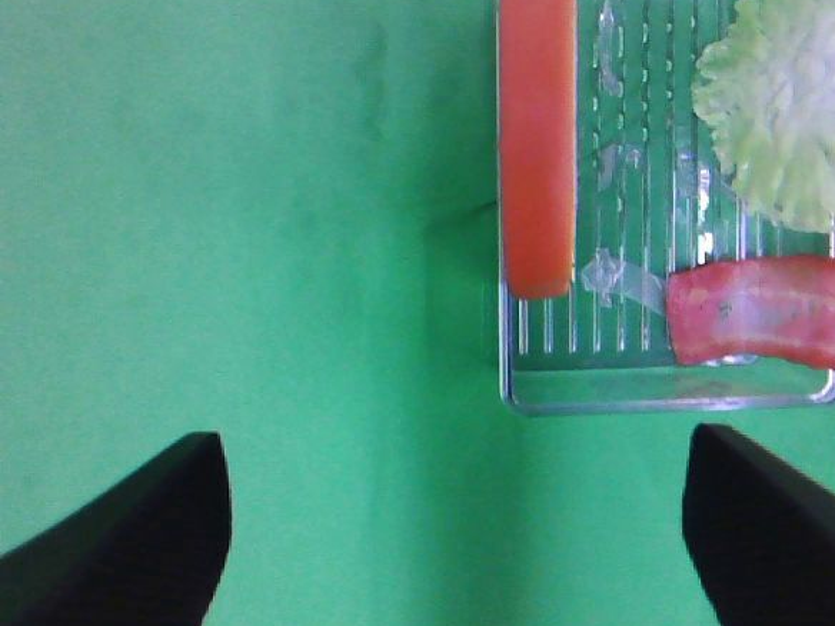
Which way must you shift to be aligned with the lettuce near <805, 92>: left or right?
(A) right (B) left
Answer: A
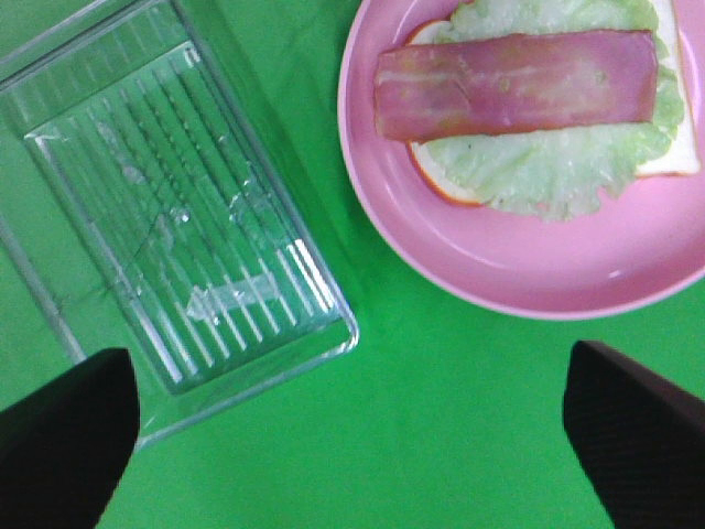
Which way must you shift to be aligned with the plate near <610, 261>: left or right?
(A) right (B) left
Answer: A
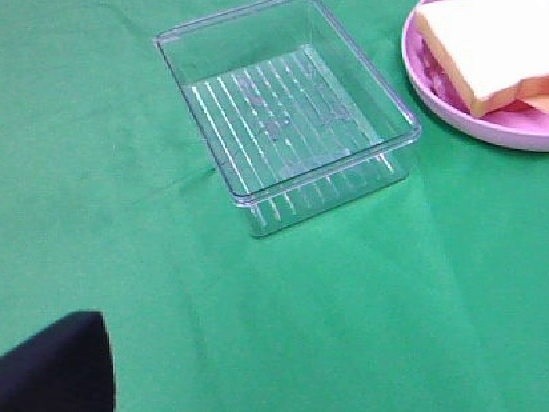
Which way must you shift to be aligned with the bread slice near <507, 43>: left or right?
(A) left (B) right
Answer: B
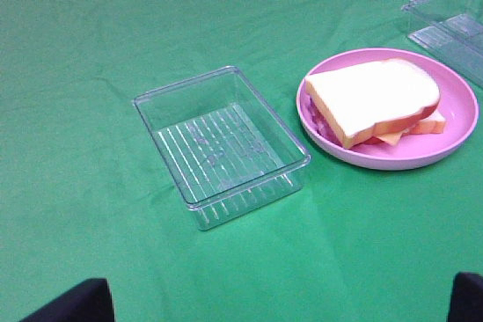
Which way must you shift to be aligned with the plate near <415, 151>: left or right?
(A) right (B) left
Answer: A
